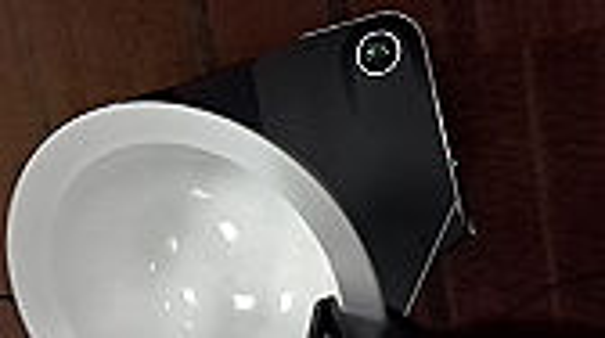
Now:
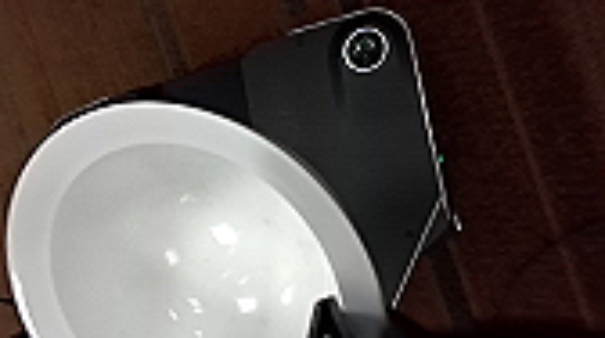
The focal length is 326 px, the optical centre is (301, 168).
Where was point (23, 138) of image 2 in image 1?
[43, 98]
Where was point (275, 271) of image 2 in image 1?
moved
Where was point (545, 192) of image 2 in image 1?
[547, 310]
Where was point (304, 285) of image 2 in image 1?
moved
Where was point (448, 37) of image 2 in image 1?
[500, 140]
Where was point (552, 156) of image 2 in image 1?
[565, 280]
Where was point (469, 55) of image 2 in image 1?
[516, 164]
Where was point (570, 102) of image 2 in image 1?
[599, 236]
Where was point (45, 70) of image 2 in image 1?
[80, 39]
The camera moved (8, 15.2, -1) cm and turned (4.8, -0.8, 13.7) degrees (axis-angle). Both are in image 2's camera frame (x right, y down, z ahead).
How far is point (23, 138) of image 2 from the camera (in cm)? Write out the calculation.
Match in image 1: (43, 98)
Lens distortion: small
Corrected for the turn = (43, 98) rotated by (-4.8, 0.8, -13.7) degrees = (46, 188)
Parallax in y = 188 − 138 = 50 px
Pixels from centre = 188 − 168 = 20 px
Depth = (focal length × move down − pixels from centre × move ahead) / parallax = (326 × 15.2 − 20 × (-1)) / 50 = (4955.2 − (-20)) / 50 = 4975.2 / 50 = 99.5 cm
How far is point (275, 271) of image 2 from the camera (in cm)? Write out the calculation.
Match in image 1: it moved, so can't triangulate
Depth ≈ 15.1 cm
